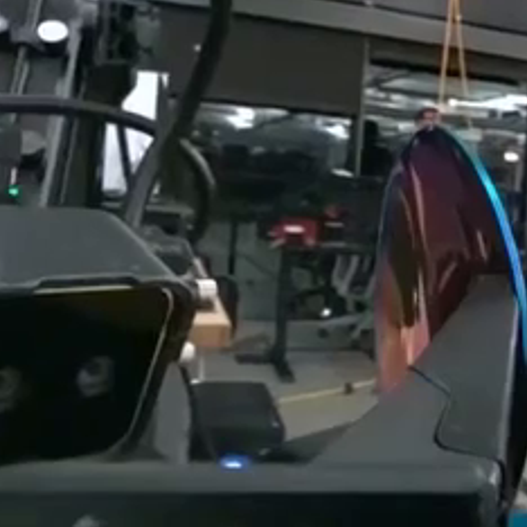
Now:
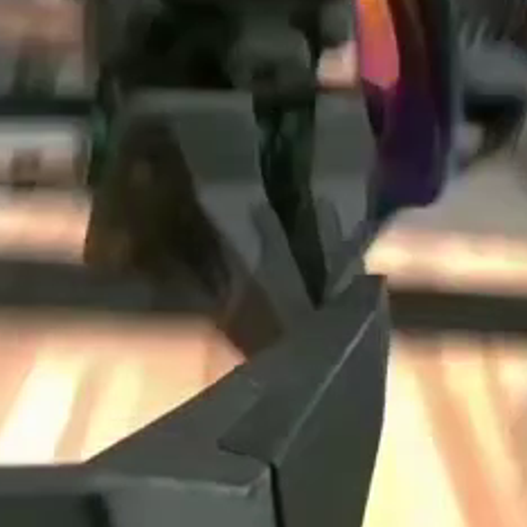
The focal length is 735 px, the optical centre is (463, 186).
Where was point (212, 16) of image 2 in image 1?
moved
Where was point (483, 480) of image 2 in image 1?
out of view
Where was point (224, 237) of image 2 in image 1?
moved
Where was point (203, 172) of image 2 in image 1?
moved
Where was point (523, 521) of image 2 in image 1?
out of view
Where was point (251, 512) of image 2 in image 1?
on the gripper
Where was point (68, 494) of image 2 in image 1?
on the gripper
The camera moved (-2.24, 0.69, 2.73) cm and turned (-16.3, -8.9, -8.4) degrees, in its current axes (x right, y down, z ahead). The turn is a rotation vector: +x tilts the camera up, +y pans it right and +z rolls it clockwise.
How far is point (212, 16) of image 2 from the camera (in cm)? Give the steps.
Same point in image 1: it moved, so can't triangulate
Depth ≈ 18.0 cm
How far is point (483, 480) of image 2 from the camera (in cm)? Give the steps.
Same point in image 1: out of view, so can't triangulate
Depth ≈ 43.2 cm
